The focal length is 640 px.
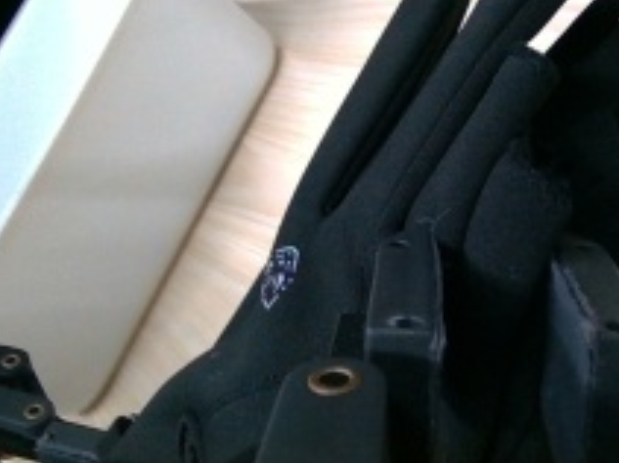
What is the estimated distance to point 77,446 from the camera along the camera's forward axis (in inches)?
7.80

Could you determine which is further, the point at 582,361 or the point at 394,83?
the point at 394,83

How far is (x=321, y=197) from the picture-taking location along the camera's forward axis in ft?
0.419

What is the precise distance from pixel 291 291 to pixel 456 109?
0.049 meters

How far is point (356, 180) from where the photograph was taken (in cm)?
12.4

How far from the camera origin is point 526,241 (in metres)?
0.086

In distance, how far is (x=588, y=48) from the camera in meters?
0.099

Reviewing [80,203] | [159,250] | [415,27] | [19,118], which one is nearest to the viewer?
[415,27]

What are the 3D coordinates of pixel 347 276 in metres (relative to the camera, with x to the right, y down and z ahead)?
(0.007, 0.008, 0.114)

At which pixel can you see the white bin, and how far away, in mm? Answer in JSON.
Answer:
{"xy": [51, 145], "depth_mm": 325}

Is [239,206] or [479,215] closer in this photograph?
[479,215]

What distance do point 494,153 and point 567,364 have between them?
0.032 meters

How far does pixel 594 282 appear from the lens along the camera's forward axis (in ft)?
0.251

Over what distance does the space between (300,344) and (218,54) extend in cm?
28.0

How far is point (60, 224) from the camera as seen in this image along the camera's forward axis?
1.111 ft

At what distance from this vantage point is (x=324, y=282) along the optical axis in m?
0.119

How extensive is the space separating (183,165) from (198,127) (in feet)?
0.075

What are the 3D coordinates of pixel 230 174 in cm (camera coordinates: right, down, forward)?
(-4.5, -3.4, 39.1)
